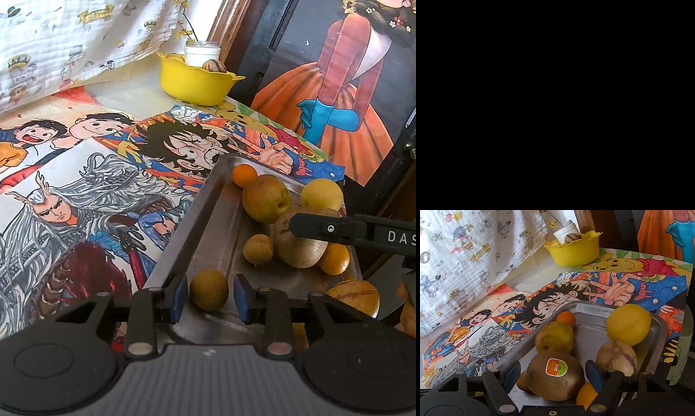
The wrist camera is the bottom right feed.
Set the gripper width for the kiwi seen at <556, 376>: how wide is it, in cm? Approx. 6.3 cm.
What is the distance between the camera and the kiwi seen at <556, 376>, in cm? Approx. 14.6 cm.
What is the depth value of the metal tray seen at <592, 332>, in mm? Approx. 240 mm.
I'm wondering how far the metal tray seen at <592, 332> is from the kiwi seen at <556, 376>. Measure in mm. Approx. 118 mm.
